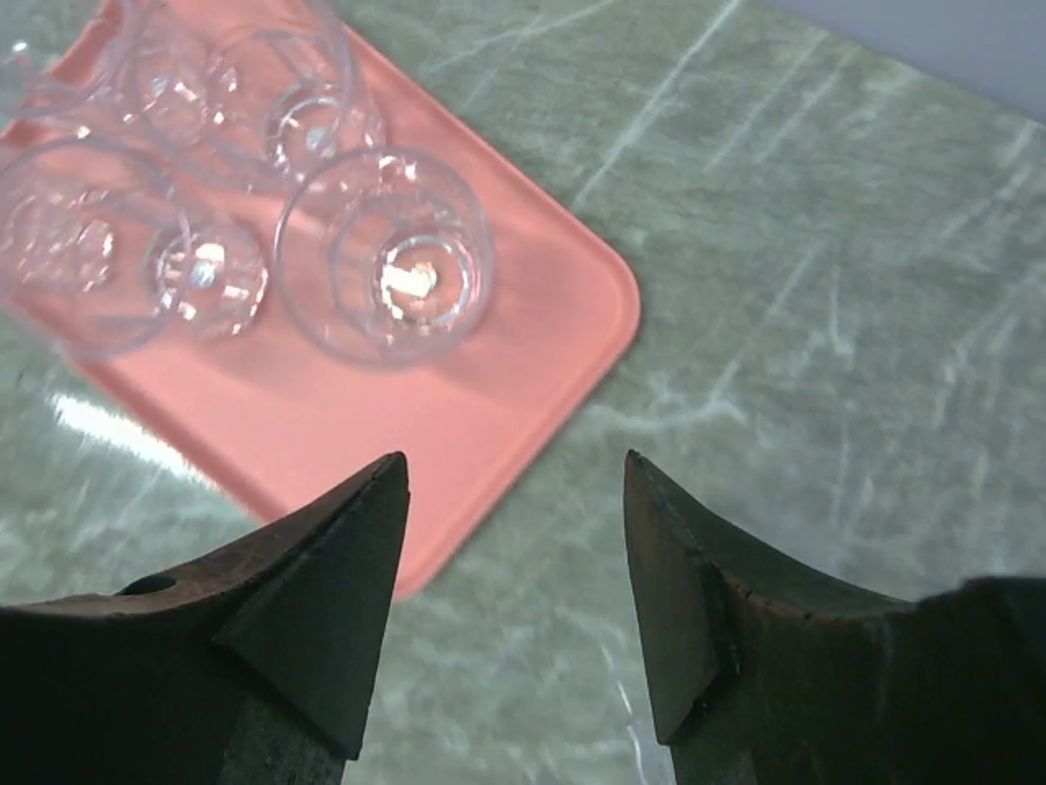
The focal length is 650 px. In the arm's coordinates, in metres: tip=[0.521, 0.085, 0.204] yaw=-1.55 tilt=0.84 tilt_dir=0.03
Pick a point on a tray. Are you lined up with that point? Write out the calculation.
Tray: pixel (473, 409)
Going straight down, the gripper lands at: (534, 413)
Gap right in the image ~ -0.032 m
Gap up in the image ~ 0.002 m
Image right, in the arm's axes = (cos(yaw), sin(yaw)) = (cos(-1.55), sin(-1.55)) = (0.021, -1.000)
Image up, in the arm's axes = (-sin(yaw), cos(yaw)) = (1.000, 0.021)
Move = gap right * image right + gap up * image up = -0.032 * (0.021, -1.000) + 0.002 * (1.000, 0.021) = (0.001, 0.032) m
New position = tip + move = (0.521, 0.085) + (0.001, 0.032) = (0.522, 0.117) m
Length of the move = sqrt(0.001**2 + 0.032**2) = 0.032 m
Lined up (within 0.02 m)? 0.032 >= 0.02, so no
